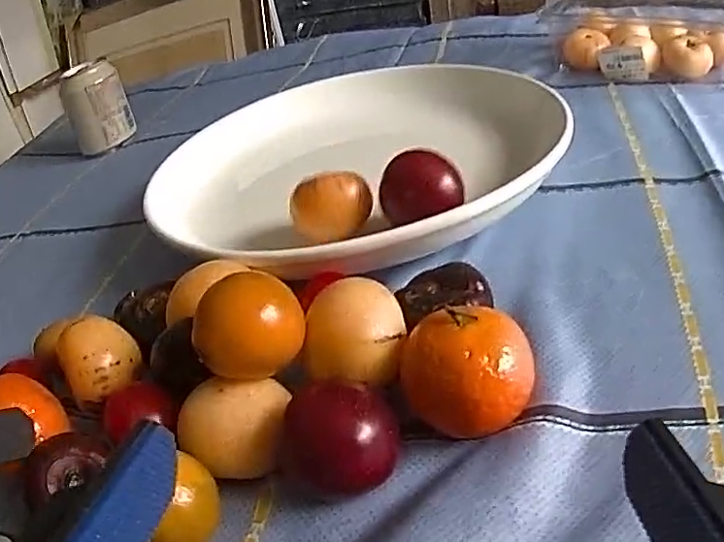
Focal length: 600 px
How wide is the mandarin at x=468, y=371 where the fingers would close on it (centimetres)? About 4.6 cm.
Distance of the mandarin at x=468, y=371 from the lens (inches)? About 7.4 in.
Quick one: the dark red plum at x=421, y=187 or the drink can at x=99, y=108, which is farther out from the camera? The drink can.
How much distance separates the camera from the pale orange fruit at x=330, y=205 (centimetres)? About 27.9 cm.
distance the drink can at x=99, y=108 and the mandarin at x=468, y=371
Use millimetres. About 495 mm.
